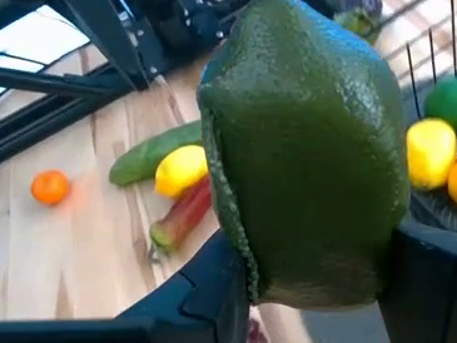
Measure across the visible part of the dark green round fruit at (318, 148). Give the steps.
True size: about 3.9 cm
Edge pixels: (208, 160), (405, 139)
Apparent size = sqrt((405 - 208)^2 + (160 - 139)^2) = 198 px
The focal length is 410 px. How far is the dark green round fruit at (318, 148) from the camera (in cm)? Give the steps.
Depth = focal length * true size / apparent size = 410 * 3.9 / 198 = 8.1 cm
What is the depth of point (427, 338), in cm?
6.9
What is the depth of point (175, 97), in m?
0.560
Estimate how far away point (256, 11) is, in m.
0.083
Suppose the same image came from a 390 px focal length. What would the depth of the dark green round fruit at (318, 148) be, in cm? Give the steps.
Depth = focal length * true size / apparent size = 390 * 3.9 / 198 = 7.7 cm
